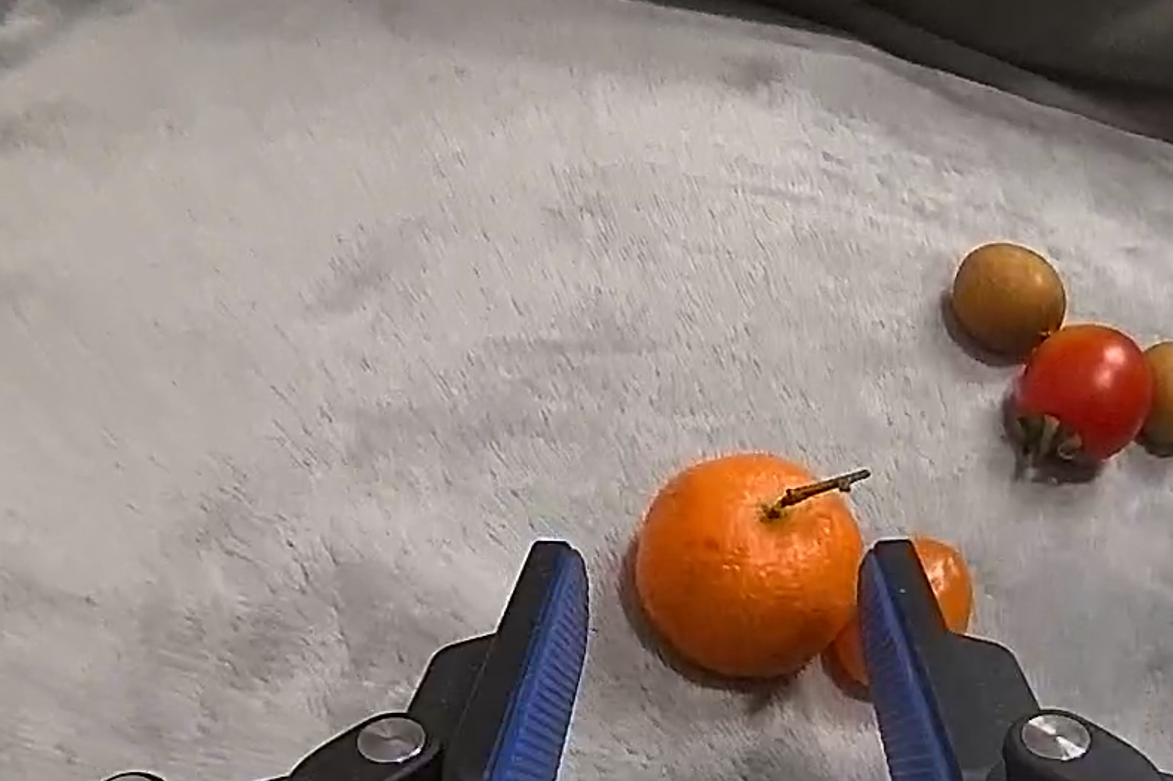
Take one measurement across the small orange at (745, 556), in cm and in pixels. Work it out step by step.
Actual size ≈ 3.6 cm
Edges: (725, 674), (764, 455)
Size in pixels = √((764 − 725)² + (674 − 455)²) = 222 px
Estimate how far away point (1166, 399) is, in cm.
20.6
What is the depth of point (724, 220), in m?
0.221
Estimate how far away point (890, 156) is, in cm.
26.2
